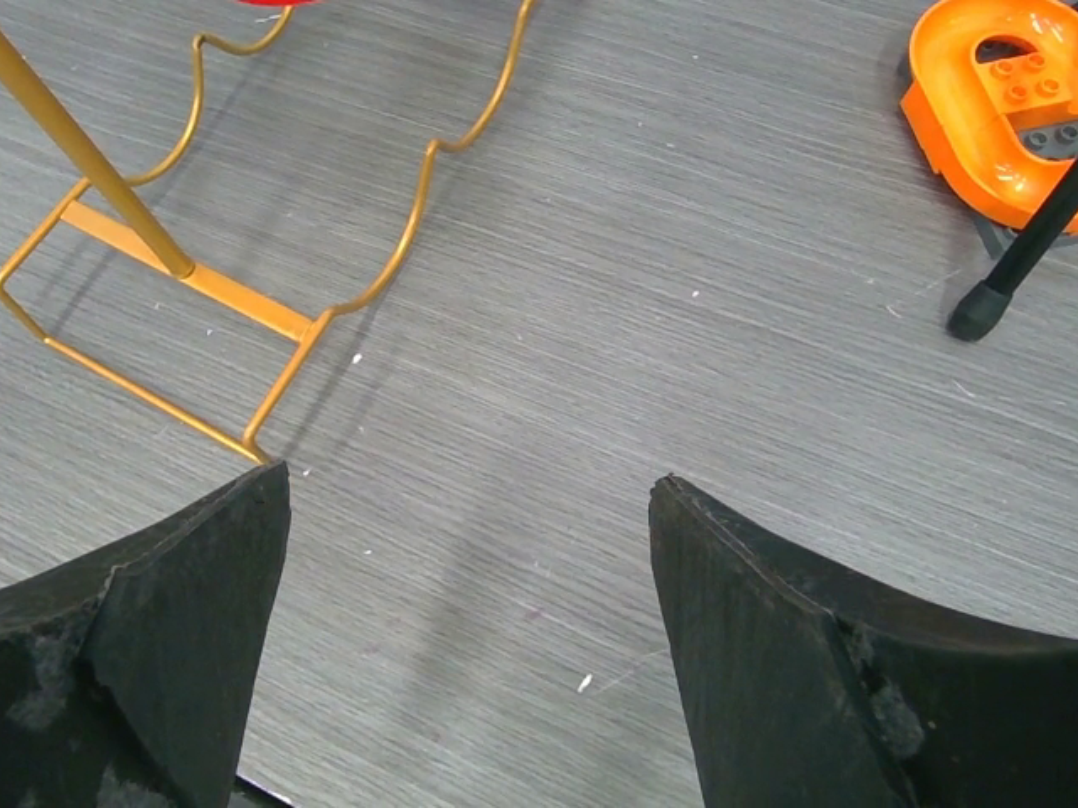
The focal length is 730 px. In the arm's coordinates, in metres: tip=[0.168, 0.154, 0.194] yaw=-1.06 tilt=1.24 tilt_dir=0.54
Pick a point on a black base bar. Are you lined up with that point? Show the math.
Black base bar: at (981, 310)
Going straight down, the gripper lands at: (507, 590)
Gap right in the image ~ 0.221 m
Gap up in the image ~ 0.123 m
Image right, in the arm's axes = (cos(yaw), sin(yaw)) = (cos(-1.06), sin(-1.06)) = (0.489, -0.872)
Image up, in the arm's axes = (-sin(yaw), cos(yaw)) = (0.872, 0.489)
Move = gap right * image right + gap up * image up = 0.221 * (0.489, -0.872) + 0.123 * (0.872, 0.489) = (0.215, -0.133) m
New position = tip + move = (0.168, 0.154) + (0.215, -0.133) = (0.383, 0.021) m
Distance to move = sqrt(0.215**2 + (-0.133)**2) = 0.253 m
Lined up (within 0.02 m)? 0.253 >= 0.02, so no
